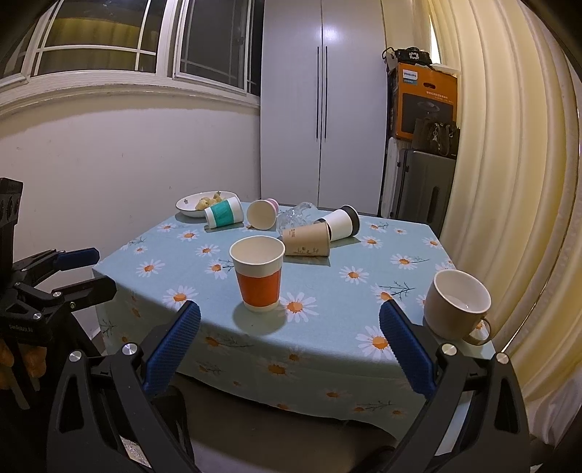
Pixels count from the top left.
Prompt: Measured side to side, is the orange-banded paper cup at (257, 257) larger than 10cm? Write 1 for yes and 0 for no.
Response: 0

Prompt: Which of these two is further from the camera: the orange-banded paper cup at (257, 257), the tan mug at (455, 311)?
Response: The orange-banded paper cup.

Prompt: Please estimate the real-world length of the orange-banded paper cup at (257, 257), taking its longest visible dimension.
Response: Approx. 10.7cm.

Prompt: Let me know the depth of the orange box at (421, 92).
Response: Approx. 99.0cm.

